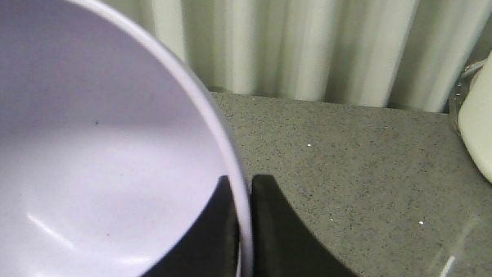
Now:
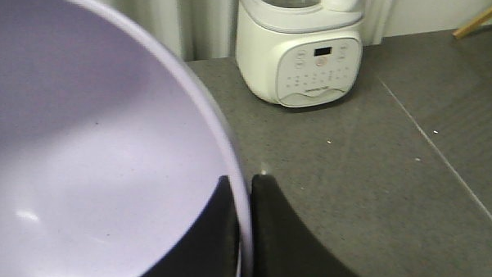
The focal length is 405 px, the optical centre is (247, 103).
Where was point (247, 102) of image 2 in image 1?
[470, 181]
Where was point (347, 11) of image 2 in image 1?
out of view
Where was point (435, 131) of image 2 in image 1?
out of view
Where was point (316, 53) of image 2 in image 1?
out of view
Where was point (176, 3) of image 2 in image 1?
[407, 46]
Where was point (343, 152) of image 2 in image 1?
out of view
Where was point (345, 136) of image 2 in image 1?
out of view
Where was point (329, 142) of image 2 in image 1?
out of view
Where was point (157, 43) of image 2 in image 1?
moved
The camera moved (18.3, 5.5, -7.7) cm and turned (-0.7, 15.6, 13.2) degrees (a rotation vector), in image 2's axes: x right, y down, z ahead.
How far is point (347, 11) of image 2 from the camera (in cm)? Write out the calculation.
Same point in image 1: out of view, so can't triangulate
Depth ≈ 67.6 cm
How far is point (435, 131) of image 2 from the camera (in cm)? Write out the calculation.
Same point in image 1: out of view, so can't triangulate
Depth ≈ 73.7 cm
